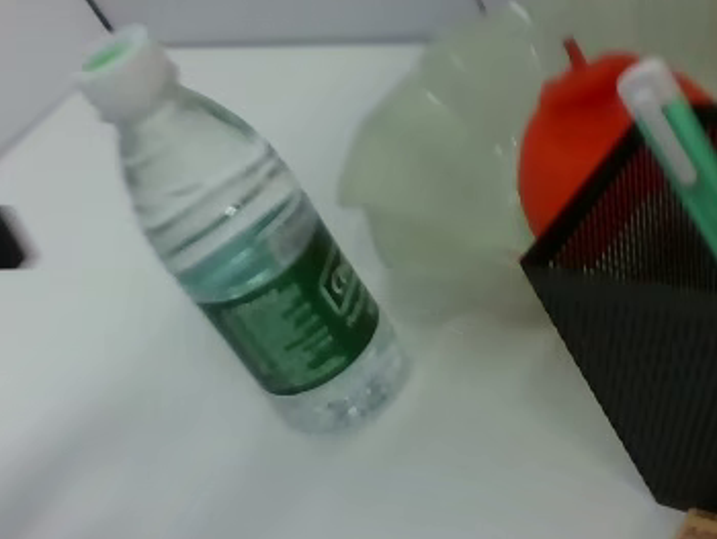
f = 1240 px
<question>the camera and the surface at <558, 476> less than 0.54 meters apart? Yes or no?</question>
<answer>yes</answer>
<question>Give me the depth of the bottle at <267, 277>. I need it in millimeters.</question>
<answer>457 millimeters</answer>
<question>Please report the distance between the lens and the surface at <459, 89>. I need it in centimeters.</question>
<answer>58.8 centimeters</answer>
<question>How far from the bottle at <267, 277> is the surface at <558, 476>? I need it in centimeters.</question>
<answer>12.7 centimeters</answer>
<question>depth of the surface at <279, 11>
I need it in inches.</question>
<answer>32.2 inches</answer>
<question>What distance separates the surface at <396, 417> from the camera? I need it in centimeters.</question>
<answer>49.4 centimeters</answer>
